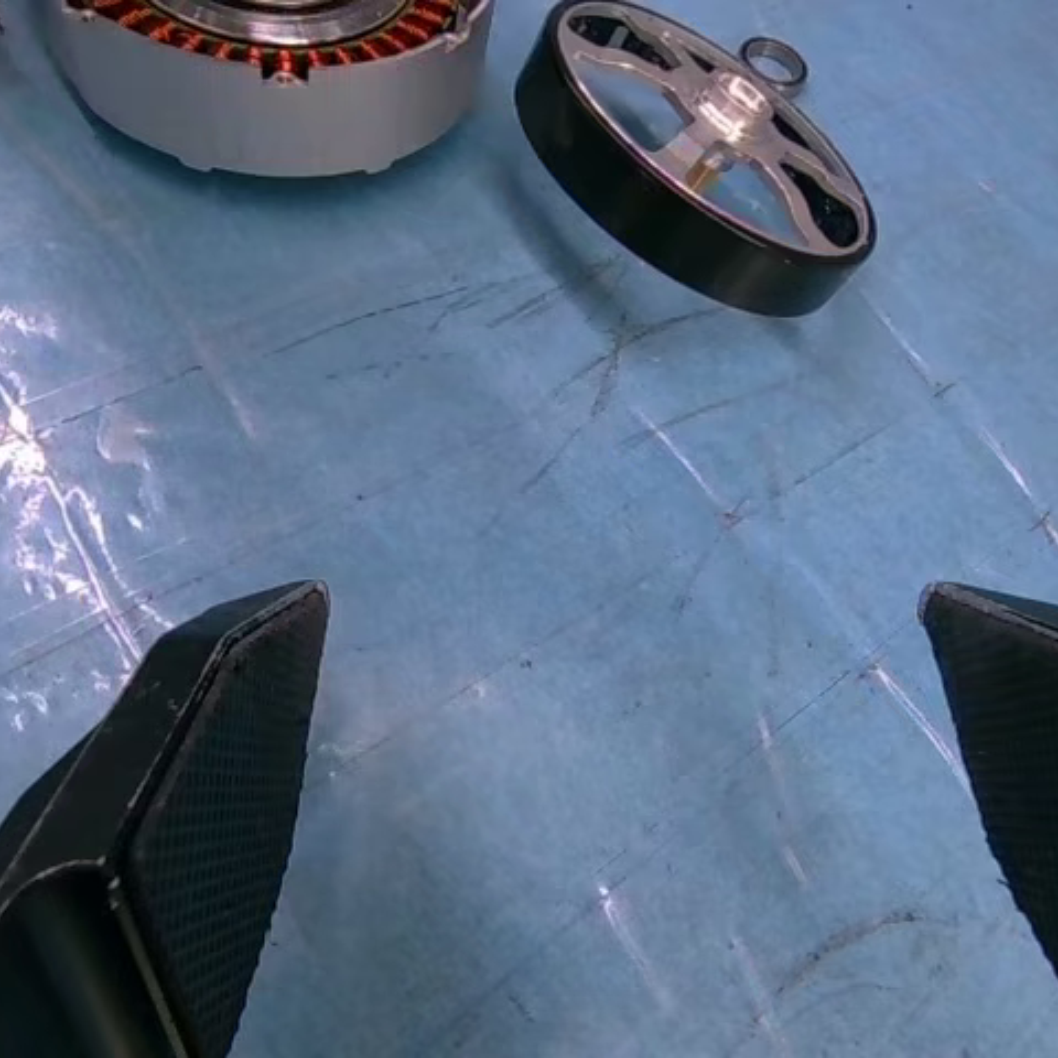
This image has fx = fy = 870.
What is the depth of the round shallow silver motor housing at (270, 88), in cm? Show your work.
True size ≈ 7.7 cm
Opposite edges: (78, 88), (474, 88)
Size in the image = 474 - 78 = 396 px
Distance from the camera = focal length · true size / size in the image = 870 · 7.7 / 396 = 16.9 cm
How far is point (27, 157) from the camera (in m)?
0.165
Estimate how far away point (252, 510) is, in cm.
14.4
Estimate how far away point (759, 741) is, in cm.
14.8
